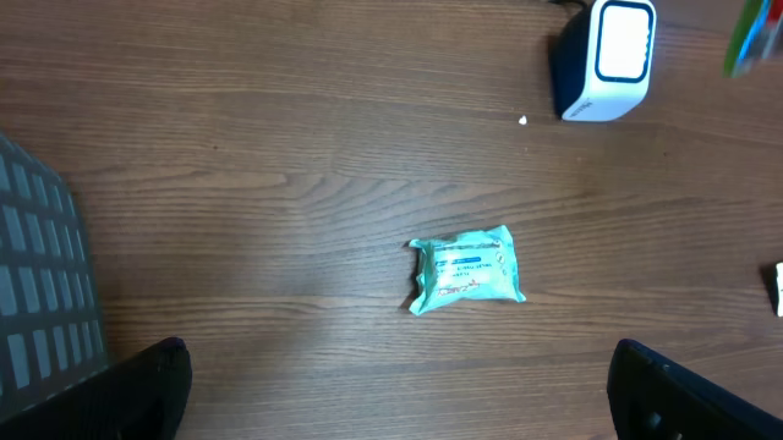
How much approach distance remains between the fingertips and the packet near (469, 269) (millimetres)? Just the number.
260
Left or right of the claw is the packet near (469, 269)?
right
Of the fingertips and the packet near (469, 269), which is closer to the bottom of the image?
the fingertips
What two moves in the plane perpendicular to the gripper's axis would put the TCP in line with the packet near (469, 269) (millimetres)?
right by 74, down by 143
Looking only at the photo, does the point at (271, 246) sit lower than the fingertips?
no
